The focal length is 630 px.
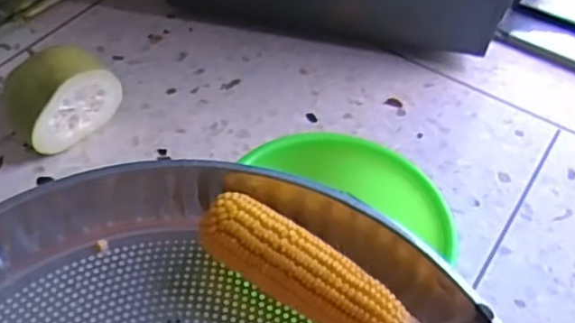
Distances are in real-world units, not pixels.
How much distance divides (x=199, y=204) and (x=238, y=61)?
2.437 feet

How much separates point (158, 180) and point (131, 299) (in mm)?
106

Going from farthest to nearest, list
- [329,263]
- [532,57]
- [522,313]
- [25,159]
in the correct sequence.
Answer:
[532,57]
[25,159]
[522,313]
[329,263]

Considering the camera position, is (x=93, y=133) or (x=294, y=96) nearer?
(x=93, y=133)

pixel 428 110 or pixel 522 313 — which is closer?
pixel 522 313

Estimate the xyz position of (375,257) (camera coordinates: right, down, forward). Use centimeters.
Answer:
(7.5, 8.2, 54.2)

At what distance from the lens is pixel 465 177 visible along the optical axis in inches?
44.32

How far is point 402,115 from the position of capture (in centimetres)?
121.3

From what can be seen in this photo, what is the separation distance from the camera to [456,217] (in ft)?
3.48

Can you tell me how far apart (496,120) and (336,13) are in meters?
0.37

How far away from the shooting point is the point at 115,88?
3.558 feet

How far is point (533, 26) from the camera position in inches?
55.46

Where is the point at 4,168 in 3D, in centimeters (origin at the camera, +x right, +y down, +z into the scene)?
(-47.1, 1.1, 103.0)

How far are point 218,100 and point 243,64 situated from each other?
113 mm

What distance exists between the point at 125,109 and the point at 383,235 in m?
0.74

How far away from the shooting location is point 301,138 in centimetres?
102.2

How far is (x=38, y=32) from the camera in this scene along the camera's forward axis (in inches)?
49.81

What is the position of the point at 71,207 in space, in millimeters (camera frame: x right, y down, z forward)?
(-186, 39, 536)

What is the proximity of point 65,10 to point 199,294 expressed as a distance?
0.98 metres

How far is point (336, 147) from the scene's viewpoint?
1.01m

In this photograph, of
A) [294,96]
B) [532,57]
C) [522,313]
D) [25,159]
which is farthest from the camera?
[532,57]

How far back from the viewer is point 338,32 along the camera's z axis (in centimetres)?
131.9

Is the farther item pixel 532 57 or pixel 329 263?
pixel 532 57
